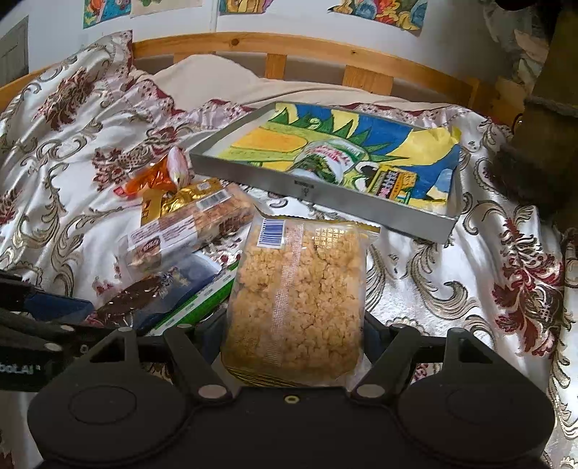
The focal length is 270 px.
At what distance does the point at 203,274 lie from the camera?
0.232 meters

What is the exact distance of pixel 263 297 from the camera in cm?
13.5

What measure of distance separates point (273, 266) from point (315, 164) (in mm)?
217

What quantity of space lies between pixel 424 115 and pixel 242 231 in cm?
46.3

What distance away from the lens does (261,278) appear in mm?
141

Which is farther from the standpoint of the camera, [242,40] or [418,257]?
[242,40]

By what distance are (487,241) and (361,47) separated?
52.3 centimetres

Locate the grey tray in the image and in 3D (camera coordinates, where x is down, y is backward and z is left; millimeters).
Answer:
(325,191), at (-62, -287, -36)

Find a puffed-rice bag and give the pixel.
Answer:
(296,296)

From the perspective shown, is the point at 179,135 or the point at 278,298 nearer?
the point at 278,298

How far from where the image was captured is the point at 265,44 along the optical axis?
0.511 meters

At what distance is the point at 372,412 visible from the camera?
4.9 cm

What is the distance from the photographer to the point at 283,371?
11.5 cm

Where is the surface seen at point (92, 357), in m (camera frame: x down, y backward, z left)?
(0.033, -0.061, 0.061)

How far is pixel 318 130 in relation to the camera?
1.489 feet

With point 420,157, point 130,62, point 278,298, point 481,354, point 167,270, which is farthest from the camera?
point 130,62

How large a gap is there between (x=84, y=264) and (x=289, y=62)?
2.002ft

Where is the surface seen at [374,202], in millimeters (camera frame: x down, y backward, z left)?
(-48, -268, -84)

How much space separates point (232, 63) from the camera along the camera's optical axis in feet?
1.726
